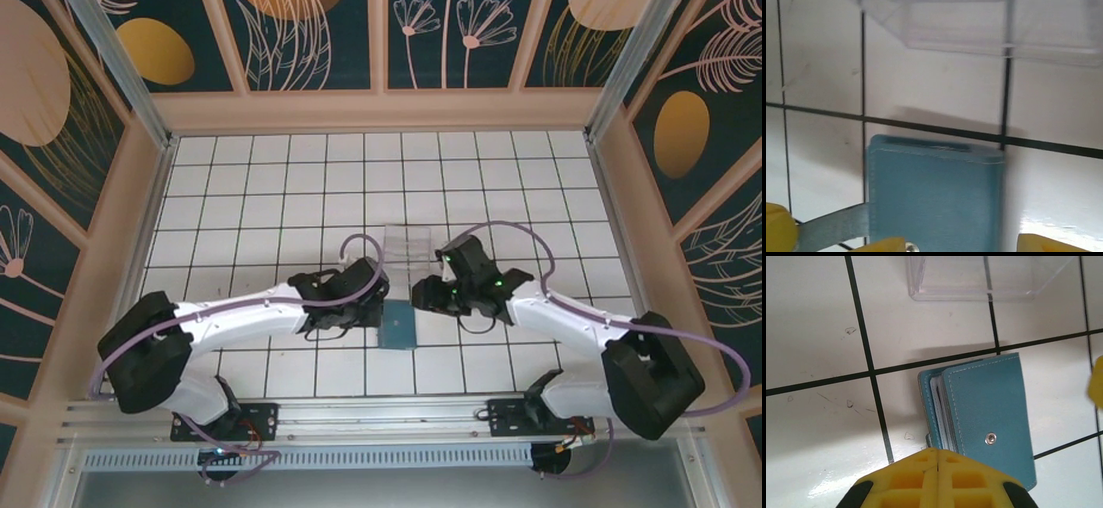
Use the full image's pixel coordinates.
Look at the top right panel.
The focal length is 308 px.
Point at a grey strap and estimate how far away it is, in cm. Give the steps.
Pixel: (830, 232)
Endpoints: (821, 216), (831, 245)
Apparent span = sqrt((831 - 821)^2 + (245 - 216)^2) = 31 px
True span: about 1.6 cm
Distance = focal length * true span / apparent span = 308 * 1.6 / 31 = 15.9 cm
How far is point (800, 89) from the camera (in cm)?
23.8
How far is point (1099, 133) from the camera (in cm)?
12.3
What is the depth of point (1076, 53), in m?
0.123
